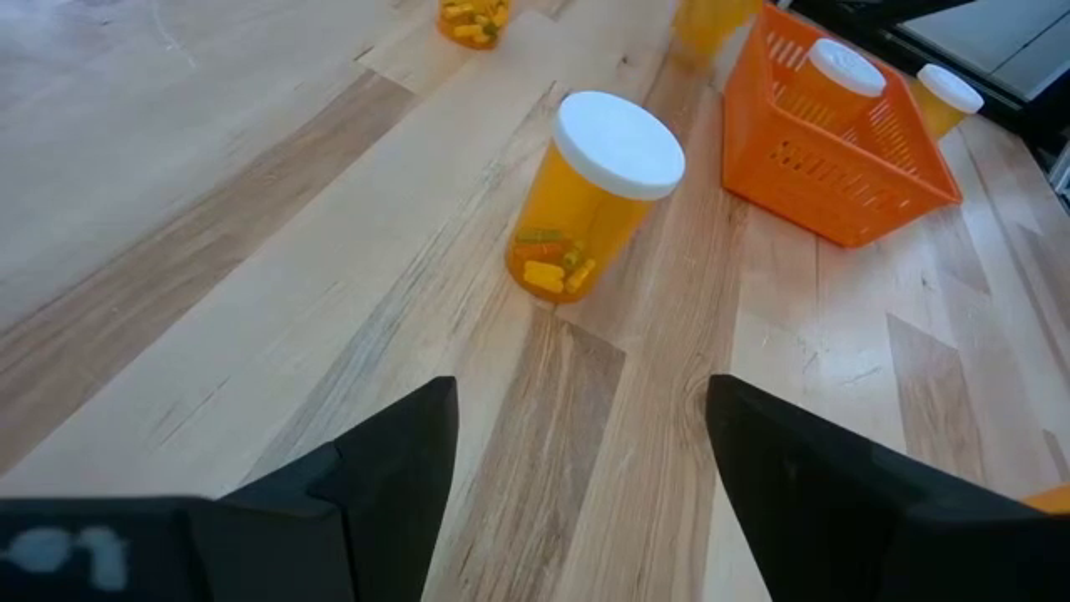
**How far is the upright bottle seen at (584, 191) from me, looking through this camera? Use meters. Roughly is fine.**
0.17 m

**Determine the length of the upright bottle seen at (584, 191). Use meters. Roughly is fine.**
0.08 m

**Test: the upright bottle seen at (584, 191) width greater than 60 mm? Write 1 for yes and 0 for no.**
0

